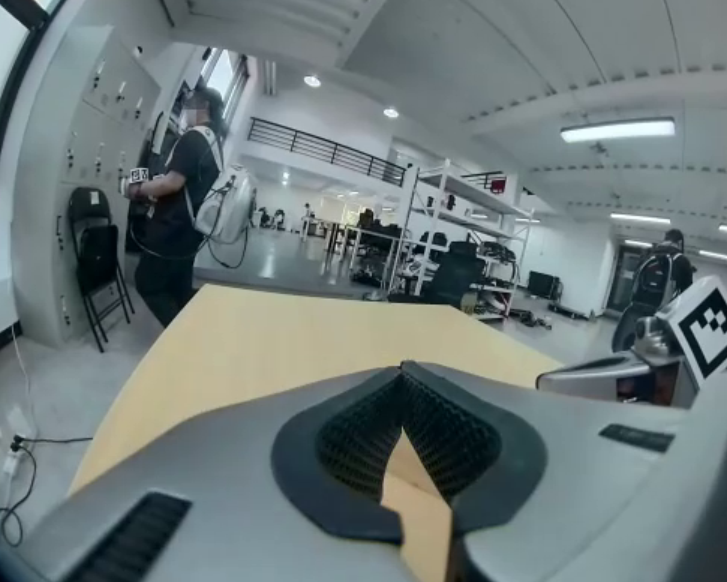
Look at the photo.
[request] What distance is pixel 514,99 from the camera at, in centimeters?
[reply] 156.2 cm.
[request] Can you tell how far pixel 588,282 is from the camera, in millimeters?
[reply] 4023 mm.
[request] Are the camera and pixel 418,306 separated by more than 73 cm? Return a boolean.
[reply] True
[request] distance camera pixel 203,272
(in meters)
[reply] 2.234 m.
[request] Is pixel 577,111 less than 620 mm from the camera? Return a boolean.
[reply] False
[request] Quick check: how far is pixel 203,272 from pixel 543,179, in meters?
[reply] 5.421 m.
